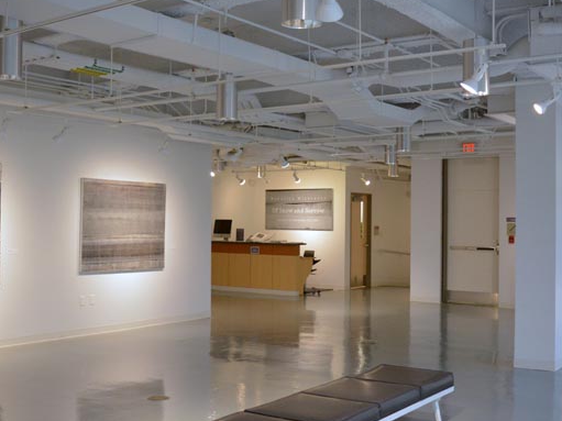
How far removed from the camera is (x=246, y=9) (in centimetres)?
744

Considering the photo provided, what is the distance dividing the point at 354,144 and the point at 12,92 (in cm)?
580

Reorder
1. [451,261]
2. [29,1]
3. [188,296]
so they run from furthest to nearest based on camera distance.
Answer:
1. [451,261]
2. [188,296]
3. [29,1]

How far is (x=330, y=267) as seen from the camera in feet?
56.8

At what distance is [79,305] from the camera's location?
33.7 ft

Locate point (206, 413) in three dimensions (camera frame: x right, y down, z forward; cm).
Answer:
(-61, 165, 596)

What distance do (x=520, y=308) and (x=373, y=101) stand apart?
292cm

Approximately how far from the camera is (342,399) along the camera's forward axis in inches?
193

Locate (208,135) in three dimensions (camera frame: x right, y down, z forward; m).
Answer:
(-1.13, -1.16, 11.36)

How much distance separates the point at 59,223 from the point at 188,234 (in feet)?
8.68

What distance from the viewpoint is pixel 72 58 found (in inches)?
282

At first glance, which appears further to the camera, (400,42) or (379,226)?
(379,226)

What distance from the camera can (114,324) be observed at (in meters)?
10.7

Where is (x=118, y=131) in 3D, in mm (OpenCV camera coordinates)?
(-2391, -1164, 10778)

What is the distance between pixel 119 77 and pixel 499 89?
4.60 m

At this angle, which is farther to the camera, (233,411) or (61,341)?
(61,341)

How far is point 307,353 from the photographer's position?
884cm

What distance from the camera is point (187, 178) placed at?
39.9ft

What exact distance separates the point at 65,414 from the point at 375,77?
4.23 metres

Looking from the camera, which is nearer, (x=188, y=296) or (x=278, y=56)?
(x=278, y=56)

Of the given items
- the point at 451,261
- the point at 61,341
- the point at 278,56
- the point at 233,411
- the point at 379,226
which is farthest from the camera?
the point at 379,226

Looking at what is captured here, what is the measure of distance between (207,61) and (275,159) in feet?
24.9

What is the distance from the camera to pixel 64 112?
31.3ft
